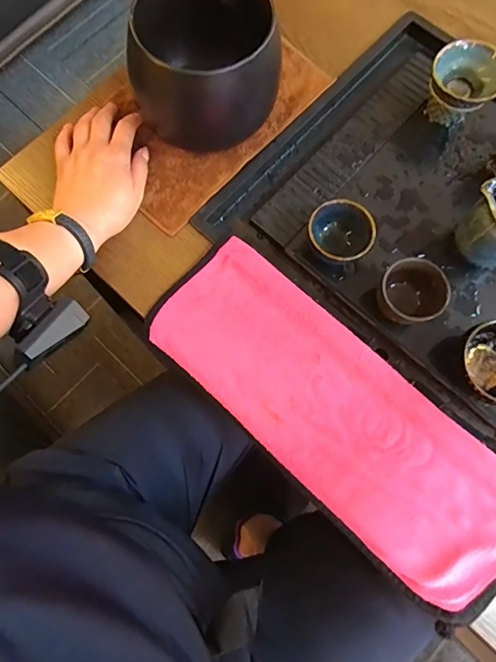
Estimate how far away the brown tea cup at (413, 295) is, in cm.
40.8
